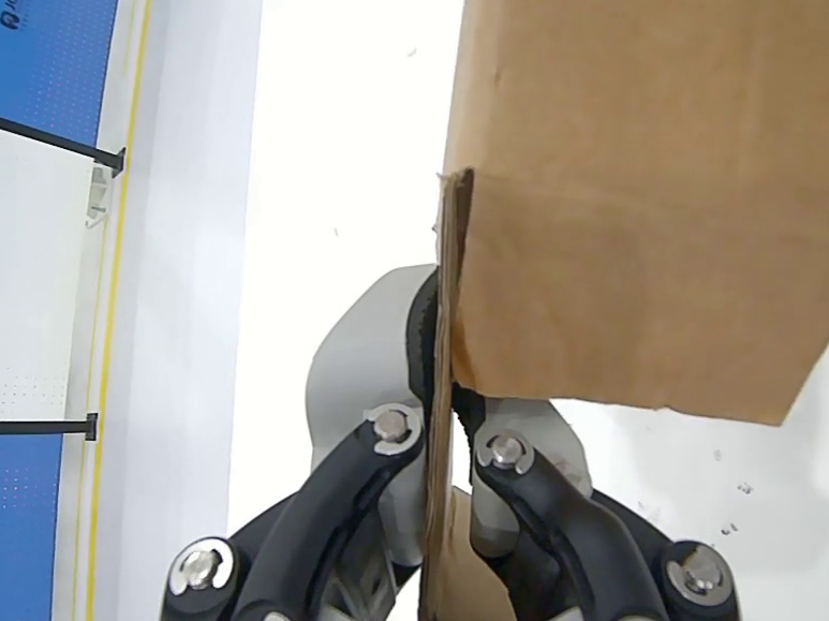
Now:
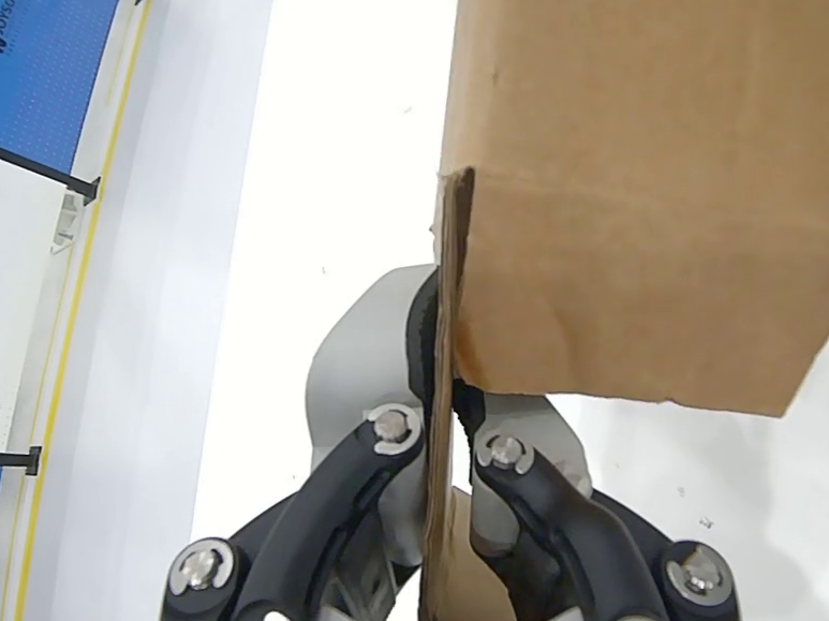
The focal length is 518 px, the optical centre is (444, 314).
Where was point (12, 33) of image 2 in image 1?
[24, 8]
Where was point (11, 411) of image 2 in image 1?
[65, 381]
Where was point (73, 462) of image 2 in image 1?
[128, 427]
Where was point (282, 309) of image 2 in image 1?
[300, 274]
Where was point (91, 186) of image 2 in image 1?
[117, 157]
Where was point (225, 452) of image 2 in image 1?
[256, 418]
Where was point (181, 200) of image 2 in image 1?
[205, 165]
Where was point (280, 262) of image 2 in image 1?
[295, 225]
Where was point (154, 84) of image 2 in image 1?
[168, 48]
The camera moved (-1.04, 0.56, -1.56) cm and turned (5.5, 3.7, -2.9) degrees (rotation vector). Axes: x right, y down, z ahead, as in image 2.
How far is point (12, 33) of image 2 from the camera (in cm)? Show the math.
In image 1: (24, 8)
Lens distortion: too large to triangulate
Estimated depth: about 232.8 cm
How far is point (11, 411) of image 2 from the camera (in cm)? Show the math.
In image 1: (65, 381)
Lens distortion: too large to triangulate
Estimated depth: about 212.4 cm
